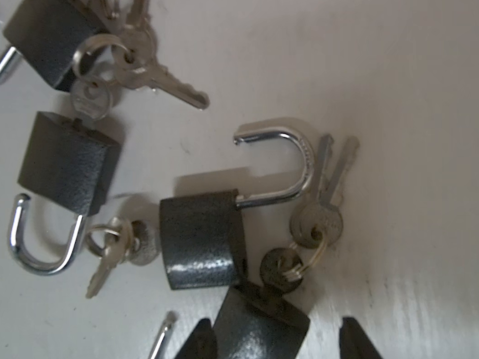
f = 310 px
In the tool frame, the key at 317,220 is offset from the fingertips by 1.6 cm right, 1.9 cm up and 2.9 cm forward.
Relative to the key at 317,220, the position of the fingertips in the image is lower.
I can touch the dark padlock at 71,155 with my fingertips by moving 7.5 cm left, 3.8 cm up and 4.1 cm forward.
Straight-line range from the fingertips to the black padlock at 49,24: 12.7 cm.
